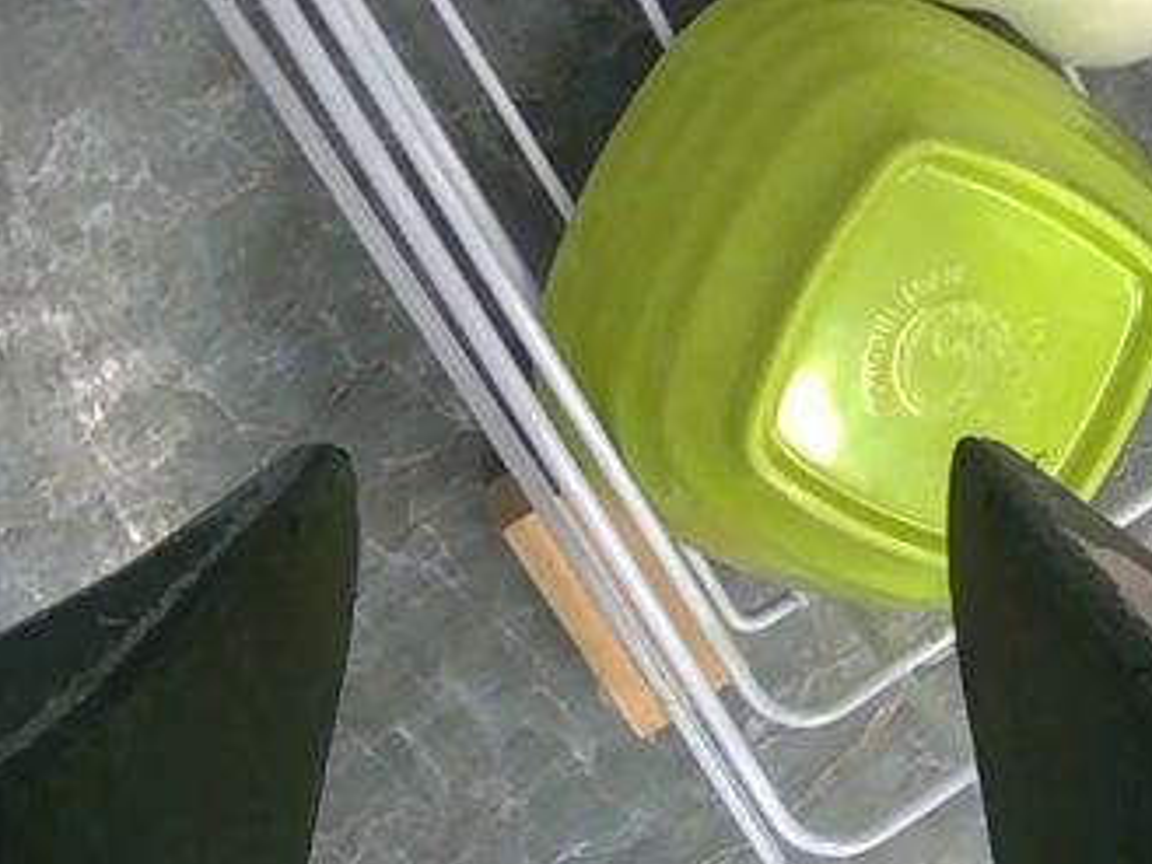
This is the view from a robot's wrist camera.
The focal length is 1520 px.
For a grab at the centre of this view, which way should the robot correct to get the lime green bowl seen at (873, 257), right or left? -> Right.
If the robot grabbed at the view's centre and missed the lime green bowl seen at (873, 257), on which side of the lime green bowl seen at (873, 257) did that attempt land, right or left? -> Left.
